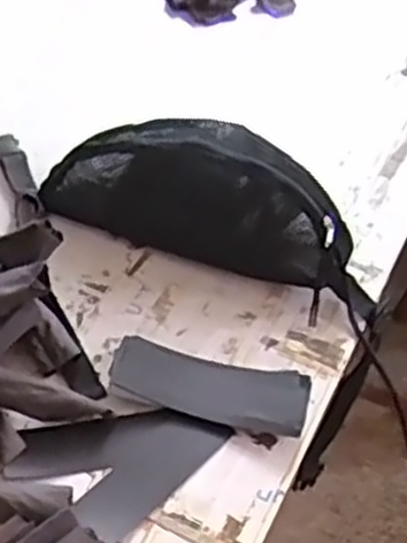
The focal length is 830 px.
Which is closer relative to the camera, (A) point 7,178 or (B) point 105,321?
(B) point 105,321

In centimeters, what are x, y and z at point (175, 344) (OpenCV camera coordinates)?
(-2.4, 6.3, 70.5)

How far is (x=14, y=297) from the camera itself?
61.9cm

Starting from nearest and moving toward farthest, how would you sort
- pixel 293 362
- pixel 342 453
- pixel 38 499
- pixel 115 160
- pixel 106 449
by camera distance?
pixel 38 499
pixel 106 449
pixel 293 362
pixel 115 160
pixel 342 453

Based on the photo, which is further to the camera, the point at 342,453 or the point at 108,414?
the point at 342,453

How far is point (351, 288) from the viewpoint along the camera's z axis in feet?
2.478

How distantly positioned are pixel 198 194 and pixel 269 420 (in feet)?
0.747

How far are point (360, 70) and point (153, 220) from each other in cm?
46.2

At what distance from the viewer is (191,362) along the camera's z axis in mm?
682

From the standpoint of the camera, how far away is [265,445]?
25.22 inches

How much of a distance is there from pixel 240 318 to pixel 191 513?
198 millimetres

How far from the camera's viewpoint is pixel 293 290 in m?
0.753

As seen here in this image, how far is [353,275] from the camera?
78.8 centimetres

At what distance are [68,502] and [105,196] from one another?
0.334m

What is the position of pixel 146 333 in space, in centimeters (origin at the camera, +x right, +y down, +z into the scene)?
(-4.9, 5.3, 70.9)

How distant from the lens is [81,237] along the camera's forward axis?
30.09 inches

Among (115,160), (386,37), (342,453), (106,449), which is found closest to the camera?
(106,449)

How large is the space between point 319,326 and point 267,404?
109mm

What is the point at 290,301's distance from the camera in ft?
2.446

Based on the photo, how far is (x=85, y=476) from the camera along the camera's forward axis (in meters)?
0.595

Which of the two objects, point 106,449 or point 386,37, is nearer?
point 106,449

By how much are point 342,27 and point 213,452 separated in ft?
2.340

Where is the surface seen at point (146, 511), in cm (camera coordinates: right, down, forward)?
(-4.1, 17.7, 59.5)
